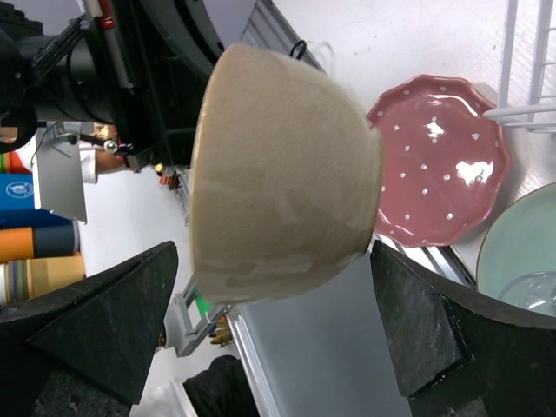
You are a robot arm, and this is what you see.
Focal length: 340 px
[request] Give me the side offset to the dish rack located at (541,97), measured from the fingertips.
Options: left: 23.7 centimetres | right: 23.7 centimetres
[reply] right: 23.7 centimetres
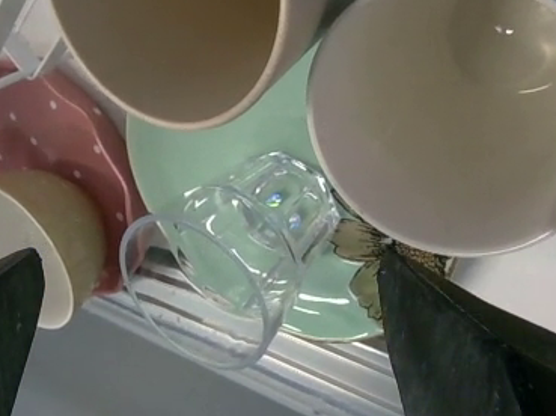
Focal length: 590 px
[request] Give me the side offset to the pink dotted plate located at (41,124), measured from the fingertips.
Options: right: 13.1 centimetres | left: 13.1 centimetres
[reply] left: 13.1 centimetres
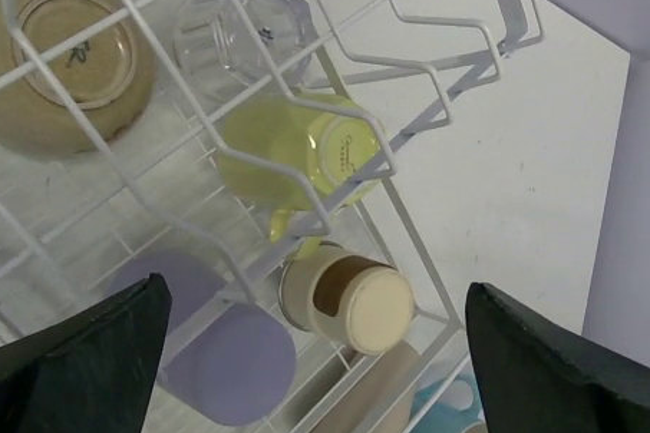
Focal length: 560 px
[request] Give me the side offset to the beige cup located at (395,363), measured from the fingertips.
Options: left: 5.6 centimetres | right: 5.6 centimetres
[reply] right: 5.6 centimetres
